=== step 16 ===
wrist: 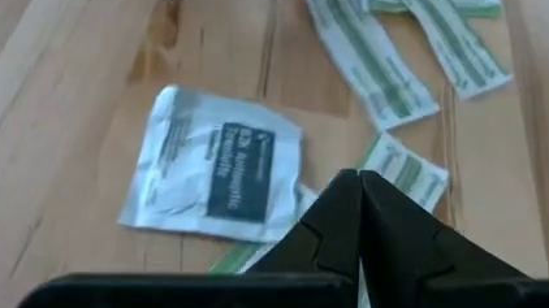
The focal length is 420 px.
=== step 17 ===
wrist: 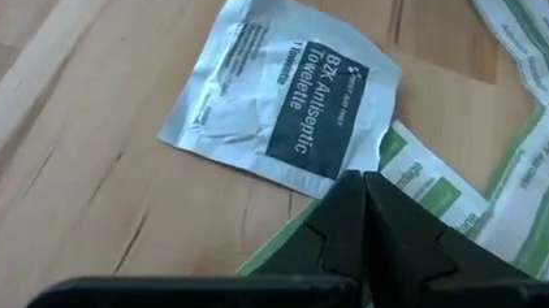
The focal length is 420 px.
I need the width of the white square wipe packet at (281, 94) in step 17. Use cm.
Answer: The physical width of the white square wipe packet at (281, 94) in step 17 comes out to 5.4 cm.
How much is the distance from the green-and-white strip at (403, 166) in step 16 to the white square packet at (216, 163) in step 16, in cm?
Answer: The real-world distance between the green-and-white strip at (403, 166) in step 16 and the white square packet at (216, 163) in step 16 is approximately 7.4 cm.
